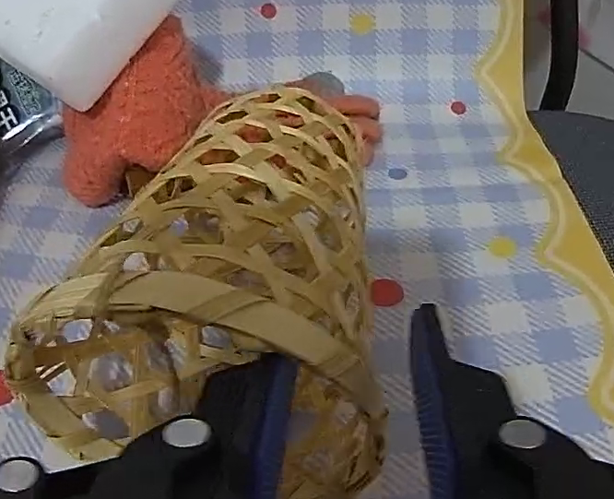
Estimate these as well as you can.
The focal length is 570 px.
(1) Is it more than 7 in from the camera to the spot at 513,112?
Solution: Yes.
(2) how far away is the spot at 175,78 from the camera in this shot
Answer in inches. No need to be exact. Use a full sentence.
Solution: The spot at 175,78 is at a depth of 9 in.
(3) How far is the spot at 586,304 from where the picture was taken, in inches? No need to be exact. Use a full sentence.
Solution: The camera sees the spot at 586,304 at a depth of 8 in.
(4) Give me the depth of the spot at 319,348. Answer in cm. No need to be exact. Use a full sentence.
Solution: The spot at 319,348 sits 11 cm from the camera.
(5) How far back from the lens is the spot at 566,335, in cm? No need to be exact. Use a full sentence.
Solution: Looking through the camera, the spot at 566,335 is about 20 cm away.
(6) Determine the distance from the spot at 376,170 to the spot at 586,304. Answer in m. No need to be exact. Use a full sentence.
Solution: The spot at 376,170 and the spot at 586,304 are 0.13 m apart.
